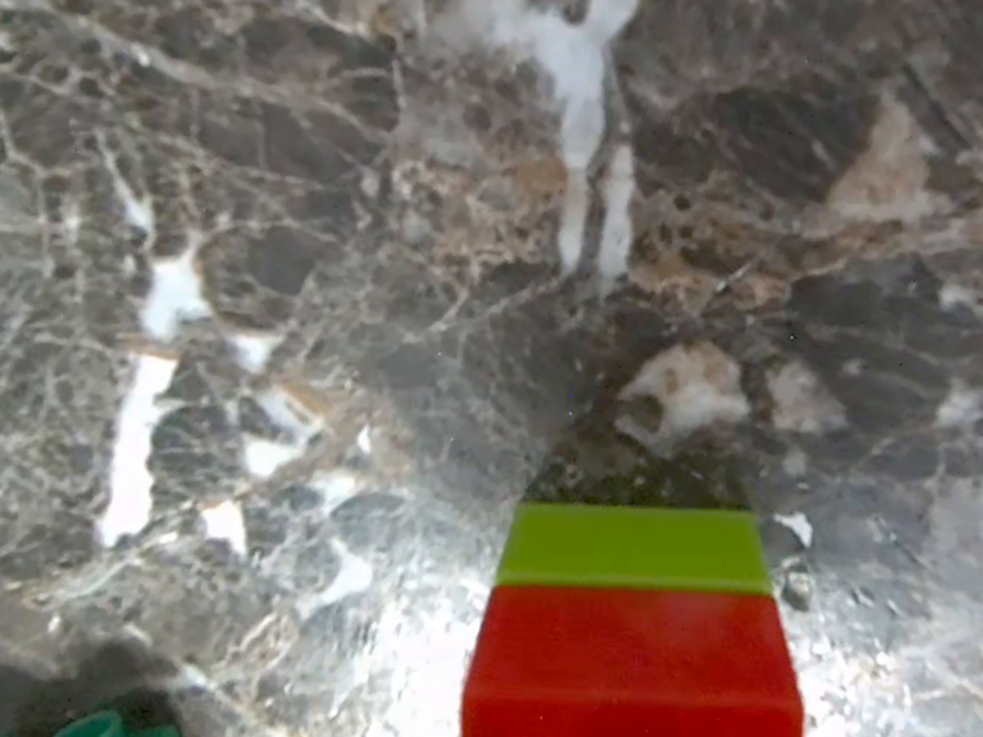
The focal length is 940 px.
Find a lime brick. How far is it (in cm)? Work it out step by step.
Position in the image: (571, 543)
Edges: (507, 543), (761, 553)
Apparent span = sqrt((761 - 507)^2 + (553 - 543)^2) = 254 px
Real span ≈ 3.0 cm
Distance from the camera = focal length * real span / apparent span = 940 * 3.0 / 254 = 11.1 cm
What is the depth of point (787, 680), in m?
0.089
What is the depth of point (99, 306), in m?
0.121
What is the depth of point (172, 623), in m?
0.129
